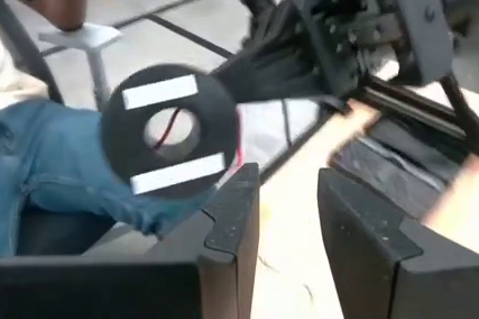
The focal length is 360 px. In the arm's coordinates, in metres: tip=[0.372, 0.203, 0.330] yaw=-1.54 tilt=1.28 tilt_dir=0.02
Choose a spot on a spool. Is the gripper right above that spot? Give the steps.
Spool: at (171, 128)
Spot straight below the gripper: below the picture
Error right in the picture ≈ -0.051 m
Error up in the picture ≈ 0.064 m
Picture right, in the arm's axes = (cos(yaw), sin(yaw)) = (cos(-1.54), sin(-1.54)) = (0.031, -1.000)
Picture up, in the arm's axes = (-sin(yaw), cos(yaw)) = (1.000, 0.031)
Move = error right · picture right + error up · picture up = -0.051 · (0.031, -1.000) + 0.064 · (1.000, 0.031) = (0.062, 0.053) m
New position = tip + move = (0.372, 0.203) + (0.062, 0.053) = (0.434, 0.256) m
Distance to move = √(0.062² + 0.053²) = 0.082 m
Lined up (within 0.02 m)? 0.082 ≥ 0.02, so no
